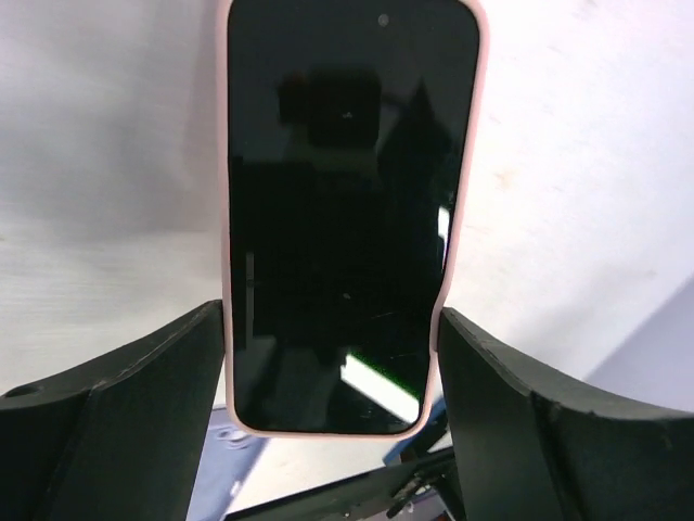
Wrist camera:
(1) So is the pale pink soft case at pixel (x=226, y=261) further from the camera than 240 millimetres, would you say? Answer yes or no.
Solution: No.
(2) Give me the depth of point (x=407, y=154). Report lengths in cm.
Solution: 13
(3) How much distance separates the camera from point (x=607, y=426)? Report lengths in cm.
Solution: 5
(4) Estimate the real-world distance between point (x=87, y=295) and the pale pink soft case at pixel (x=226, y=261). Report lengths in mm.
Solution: 70
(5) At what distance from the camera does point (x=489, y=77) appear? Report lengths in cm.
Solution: 19
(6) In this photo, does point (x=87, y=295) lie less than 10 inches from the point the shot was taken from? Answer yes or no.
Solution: Yes.
